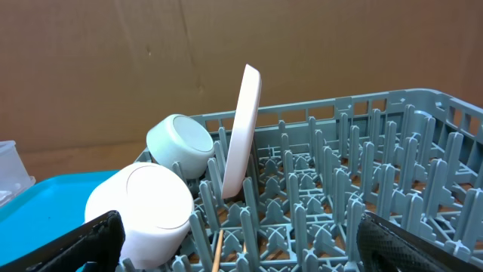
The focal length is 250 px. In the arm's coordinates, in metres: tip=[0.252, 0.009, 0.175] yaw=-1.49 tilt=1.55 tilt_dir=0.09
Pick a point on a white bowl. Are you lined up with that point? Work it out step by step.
White bowl: at (145, 192)
Going straight down, the gripper lands: below the image
Gap right in the image ~ -0.117 m
Gap up in the image ~ 0.141 m
Image right, in the arm's axes = (cos(yaw), sin(yaw)) = (cos(-1.49), sin(-1.49)) = (0.081, -0.997)
Image up, in the arm's axes = (-sin(yaw), cos(yaw)) = (0.997, 0.081)
Move = gap right * image right + gap up * image up = -0.117 * (0.081, -0.997) + 0.141 * (0.997, 0.081) = (0.131, 0.128) m
Target = tip + move = (0.252, 0.009) + (0.131, 0.128) = (0.383, 0.137) m
Length of the move = sqrt(0.131**2 + 0.128**2) = 0.183 m
Lined up (within 0.02 m)? 0.183 >= 0.02, so no
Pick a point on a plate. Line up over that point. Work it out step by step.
Plate: at (249, 97)
Going straight down, the gripper lands: below the image
Gap right in the image ~ 0.008 m
Gap up in the image ~ 0.185 m
Image right, in the arm's axes = (cos(yaw), sin(yaw)) = (cos(-1.49), sin(-1.49)) = (0.081, -0.997)
Image up, in the arm's axes = (-sin(yaw), cos(yaw)) = (0.997, 0.081)
Move = gap right * image right + gap up * image up = 0.008 * (0.081, -0.997) + 0.185 * (0.997, 0.081) = (0.185, 0.007) m
Target = tip + move = (0.252, 0.009) + (0.185, 0.007) = (0.437, 0.016) m
Length of the move = sqrt(0.185**2 + 0.007**2) = 0.185 m
Lined up to begin with (within 0.02 m)? 0.185 >= 0.02, so no
